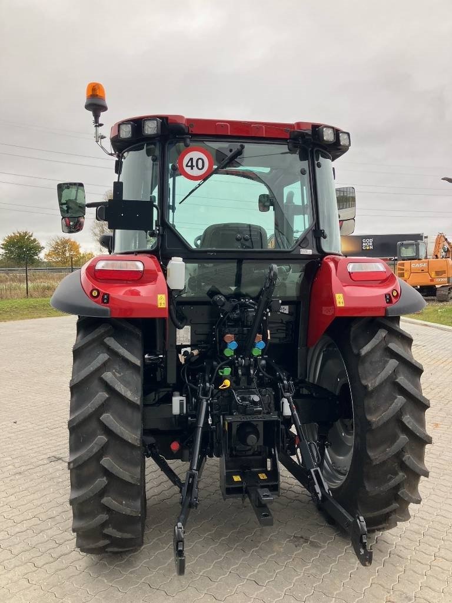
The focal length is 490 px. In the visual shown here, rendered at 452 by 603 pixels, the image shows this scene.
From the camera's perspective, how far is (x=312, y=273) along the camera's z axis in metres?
3.34

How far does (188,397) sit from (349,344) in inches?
42.9

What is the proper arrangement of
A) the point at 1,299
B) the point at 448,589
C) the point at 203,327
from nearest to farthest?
the point at 448,589 < the point at 203,327 < the point at 1,299

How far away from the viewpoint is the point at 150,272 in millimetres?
2801

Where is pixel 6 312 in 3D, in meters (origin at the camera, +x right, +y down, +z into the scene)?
(-8.16, 0.43, 18.27)

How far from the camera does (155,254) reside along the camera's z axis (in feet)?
10.3

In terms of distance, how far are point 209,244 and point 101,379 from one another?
3.65 feet

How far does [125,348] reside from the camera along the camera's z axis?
2.77 meters

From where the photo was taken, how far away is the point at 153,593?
8.19 ft

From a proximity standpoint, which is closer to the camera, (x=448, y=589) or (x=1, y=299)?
(x=448, y=589)

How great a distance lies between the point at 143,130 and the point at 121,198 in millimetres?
462

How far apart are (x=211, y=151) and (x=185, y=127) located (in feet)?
0.73

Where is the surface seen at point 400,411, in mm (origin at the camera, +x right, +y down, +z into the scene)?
(983, 618, 2764)

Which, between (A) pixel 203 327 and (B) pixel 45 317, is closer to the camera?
(A) pixel 203 327

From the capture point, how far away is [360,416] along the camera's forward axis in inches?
110

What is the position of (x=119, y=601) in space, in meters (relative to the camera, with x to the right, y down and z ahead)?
(-0.53, 1.49, 2.44)

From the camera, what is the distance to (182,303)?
10.6 ft

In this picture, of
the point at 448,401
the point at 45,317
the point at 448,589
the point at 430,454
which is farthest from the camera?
the point at 45,317

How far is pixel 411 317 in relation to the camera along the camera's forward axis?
60.4 ft

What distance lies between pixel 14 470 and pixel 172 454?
1.84m

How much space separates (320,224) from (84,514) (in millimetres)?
2276

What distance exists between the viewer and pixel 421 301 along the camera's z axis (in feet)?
10.2

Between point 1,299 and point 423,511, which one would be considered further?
point 1,299
